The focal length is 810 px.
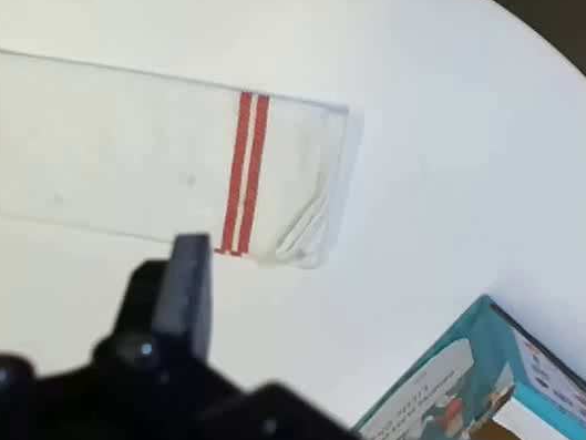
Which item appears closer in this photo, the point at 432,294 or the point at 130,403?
the point at 130,403

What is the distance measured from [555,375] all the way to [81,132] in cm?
43.3

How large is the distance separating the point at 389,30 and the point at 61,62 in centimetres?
27.8

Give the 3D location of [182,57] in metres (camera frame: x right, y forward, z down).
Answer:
(-0.093, 0.670, -0.136)

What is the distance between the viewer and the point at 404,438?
0.650 meters

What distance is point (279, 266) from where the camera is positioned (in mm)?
709

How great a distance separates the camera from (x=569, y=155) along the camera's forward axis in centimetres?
65.0

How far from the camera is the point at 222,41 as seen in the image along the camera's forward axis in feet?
2.171

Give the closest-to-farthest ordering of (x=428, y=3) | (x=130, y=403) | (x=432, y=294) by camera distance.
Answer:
1. (x=130, y=403)
2. (x=428, y=3)
3. (x=432, y=294)

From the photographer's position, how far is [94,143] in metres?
0.699

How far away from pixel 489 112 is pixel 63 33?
359 millimetres

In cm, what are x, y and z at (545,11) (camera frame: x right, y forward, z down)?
(41.5, 132.9, -34.4)

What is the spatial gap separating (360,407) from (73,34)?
0.411 m

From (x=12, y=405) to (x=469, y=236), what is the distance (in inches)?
23.81

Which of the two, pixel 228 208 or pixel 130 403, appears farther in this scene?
pixel 228 208

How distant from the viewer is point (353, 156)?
0.674 m

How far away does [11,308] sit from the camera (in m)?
0.758

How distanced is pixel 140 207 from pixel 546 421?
1.213 feet

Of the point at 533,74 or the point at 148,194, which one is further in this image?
the point at 148,194

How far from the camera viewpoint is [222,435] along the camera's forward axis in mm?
93

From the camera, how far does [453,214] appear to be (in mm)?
676

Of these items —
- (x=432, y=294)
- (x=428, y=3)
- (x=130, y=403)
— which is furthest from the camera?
(x=432, y=294)

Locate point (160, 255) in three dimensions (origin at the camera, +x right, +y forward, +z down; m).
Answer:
(-0.118, 0.721, 0.031)
